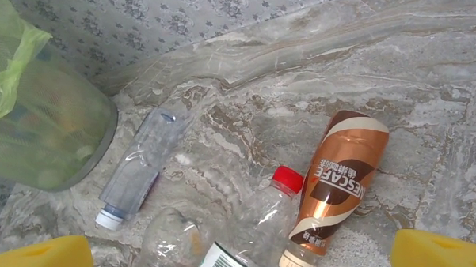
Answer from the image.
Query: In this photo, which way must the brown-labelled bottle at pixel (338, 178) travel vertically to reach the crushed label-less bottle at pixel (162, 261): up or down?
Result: down
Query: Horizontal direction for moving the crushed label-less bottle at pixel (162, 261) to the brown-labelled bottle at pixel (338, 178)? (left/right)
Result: right
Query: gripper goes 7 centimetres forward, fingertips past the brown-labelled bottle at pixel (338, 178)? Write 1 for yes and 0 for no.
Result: 0
